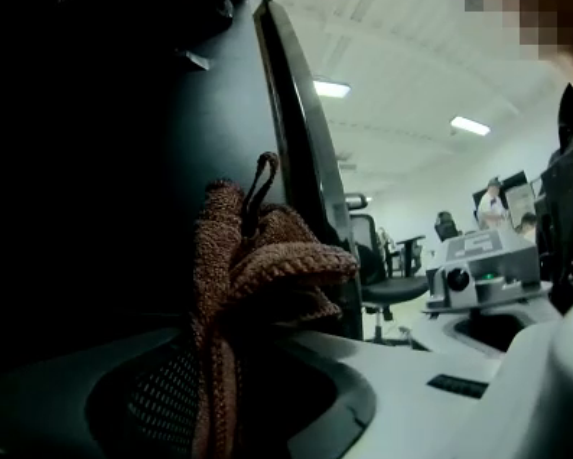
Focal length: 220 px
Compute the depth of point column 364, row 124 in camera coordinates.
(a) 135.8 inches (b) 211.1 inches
a
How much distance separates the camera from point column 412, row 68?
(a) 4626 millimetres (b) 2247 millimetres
b
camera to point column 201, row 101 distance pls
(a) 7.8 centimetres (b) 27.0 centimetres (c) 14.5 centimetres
c
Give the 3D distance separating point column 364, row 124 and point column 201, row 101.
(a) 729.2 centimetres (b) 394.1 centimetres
b
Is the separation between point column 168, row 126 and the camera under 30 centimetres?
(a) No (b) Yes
b
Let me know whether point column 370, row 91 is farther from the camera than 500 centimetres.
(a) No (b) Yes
a
